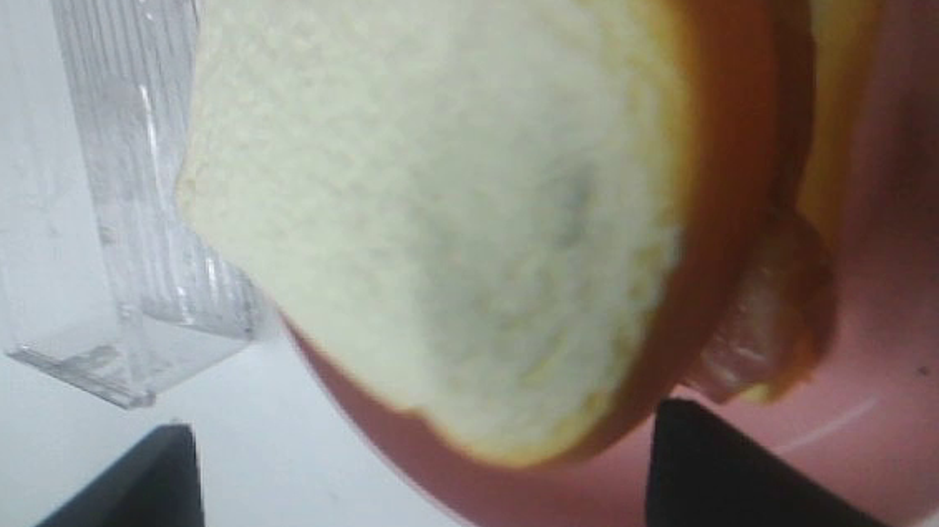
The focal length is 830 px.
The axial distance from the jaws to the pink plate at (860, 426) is 1 in.
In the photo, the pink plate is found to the right of the gripper.
